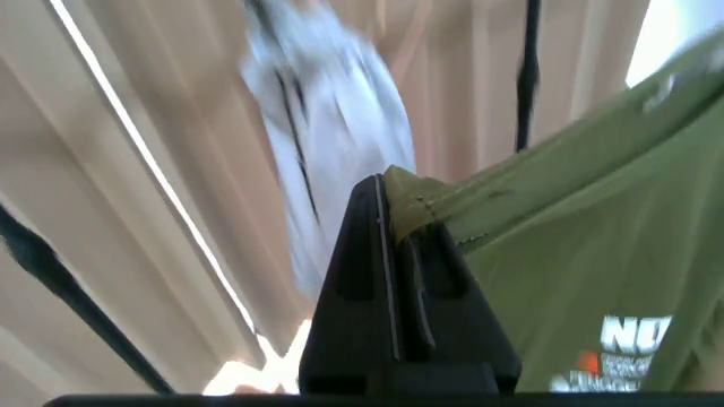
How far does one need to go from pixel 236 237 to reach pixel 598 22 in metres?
1.09

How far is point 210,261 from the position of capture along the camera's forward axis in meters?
0.83

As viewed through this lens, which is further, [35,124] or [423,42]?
[423,42]

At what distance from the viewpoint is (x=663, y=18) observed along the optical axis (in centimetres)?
105.9

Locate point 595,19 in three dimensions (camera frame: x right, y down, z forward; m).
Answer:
(0.629, -0.486, 0.962)

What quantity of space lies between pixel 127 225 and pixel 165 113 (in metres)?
0.25

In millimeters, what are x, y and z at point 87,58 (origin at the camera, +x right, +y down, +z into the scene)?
(-408, -220, 552)

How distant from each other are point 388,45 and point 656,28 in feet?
2.92

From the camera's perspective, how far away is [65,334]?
79.4 cm

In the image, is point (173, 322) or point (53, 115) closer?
point (53, 115)

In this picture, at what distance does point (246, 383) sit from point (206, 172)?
685mm

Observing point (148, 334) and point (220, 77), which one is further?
point (148, 334)

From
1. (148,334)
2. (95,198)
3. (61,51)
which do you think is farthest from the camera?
(148,334)

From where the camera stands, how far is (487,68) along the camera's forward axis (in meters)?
0.89

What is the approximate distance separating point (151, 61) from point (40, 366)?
73.0 centimetres

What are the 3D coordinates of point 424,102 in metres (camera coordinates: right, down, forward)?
(0.159, -0.240, 0.874)

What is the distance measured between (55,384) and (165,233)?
1.599ft

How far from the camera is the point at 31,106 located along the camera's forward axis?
570mm

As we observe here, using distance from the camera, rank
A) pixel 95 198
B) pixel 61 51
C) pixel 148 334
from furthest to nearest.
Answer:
pixel 148 334 > pixel 95 198 > pixel 61 51

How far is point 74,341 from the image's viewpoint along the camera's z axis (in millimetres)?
814

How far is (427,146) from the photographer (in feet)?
3.10

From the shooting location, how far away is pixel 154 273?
2.688ft

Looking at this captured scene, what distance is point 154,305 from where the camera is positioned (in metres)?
0.85
